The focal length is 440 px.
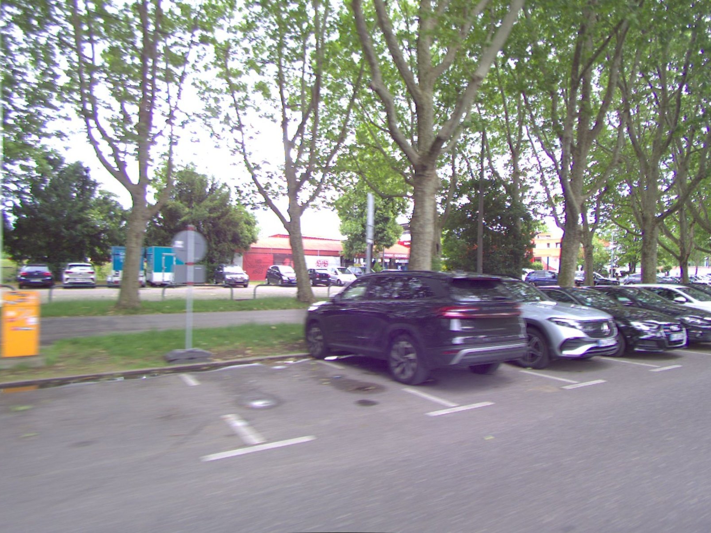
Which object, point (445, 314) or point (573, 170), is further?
point (573, 170)

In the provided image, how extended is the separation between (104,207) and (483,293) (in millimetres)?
31658

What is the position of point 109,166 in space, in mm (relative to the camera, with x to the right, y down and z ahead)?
(-8305, -3230, 14578)

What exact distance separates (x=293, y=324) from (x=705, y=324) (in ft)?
31.7

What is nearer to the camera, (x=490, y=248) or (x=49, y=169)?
(x=490, y=248)

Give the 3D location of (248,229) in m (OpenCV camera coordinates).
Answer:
(-9.69, -3.18, 39.29)

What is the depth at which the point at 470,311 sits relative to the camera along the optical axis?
5947 mm

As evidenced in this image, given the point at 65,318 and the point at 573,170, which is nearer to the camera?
the point at 65,318

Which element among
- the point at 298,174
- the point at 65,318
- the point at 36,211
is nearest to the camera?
the point at 65,318

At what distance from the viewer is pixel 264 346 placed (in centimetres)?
948

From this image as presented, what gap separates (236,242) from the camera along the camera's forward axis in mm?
37572

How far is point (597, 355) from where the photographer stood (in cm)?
864

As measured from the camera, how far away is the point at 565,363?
7.83 metres

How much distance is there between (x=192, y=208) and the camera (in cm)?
3338

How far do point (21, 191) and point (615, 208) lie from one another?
1804 inches

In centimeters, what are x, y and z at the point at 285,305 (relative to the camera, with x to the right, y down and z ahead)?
(-276, 148, 1703)

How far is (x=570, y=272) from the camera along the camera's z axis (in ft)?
53.7

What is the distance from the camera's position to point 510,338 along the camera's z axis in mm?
6175

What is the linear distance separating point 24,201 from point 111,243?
601 cm

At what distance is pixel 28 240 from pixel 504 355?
3360 cm

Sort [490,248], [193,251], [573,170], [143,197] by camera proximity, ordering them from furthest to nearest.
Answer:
1. [490,248]
2. [573,170]
3. [143,197]
4. [193,251]

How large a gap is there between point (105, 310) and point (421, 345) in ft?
39.3

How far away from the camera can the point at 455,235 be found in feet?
83.5
